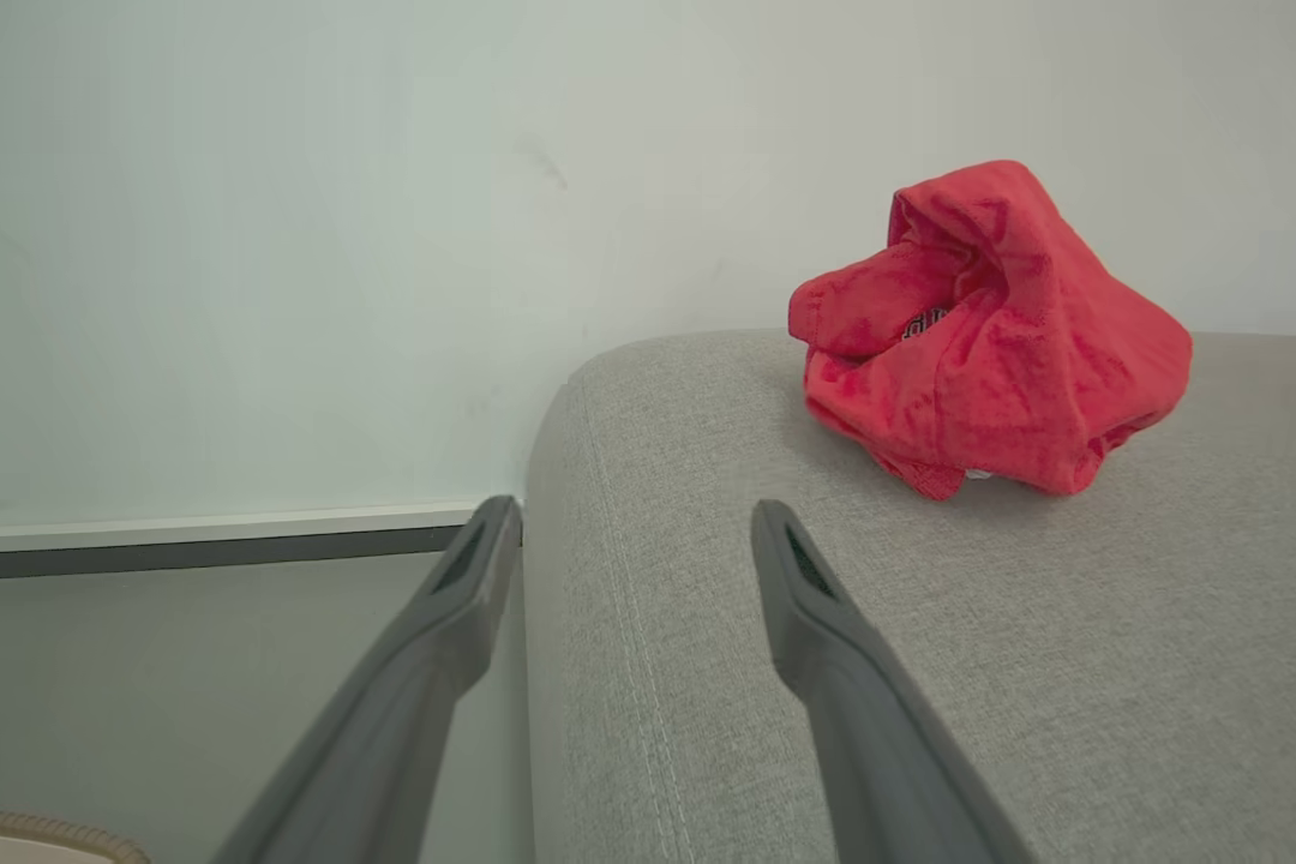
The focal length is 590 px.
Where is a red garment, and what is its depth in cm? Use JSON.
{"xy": [994, 364], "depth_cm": 21.8}
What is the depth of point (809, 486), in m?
0.277
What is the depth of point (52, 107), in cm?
40.2
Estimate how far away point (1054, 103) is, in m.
0.518
